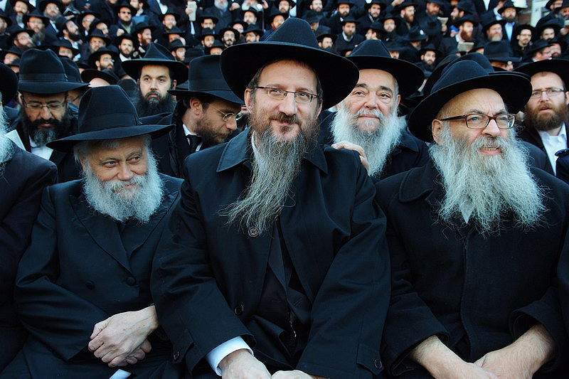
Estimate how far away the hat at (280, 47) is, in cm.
135.2
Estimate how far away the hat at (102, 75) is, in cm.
450.0
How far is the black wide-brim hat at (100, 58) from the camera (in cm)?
560.0
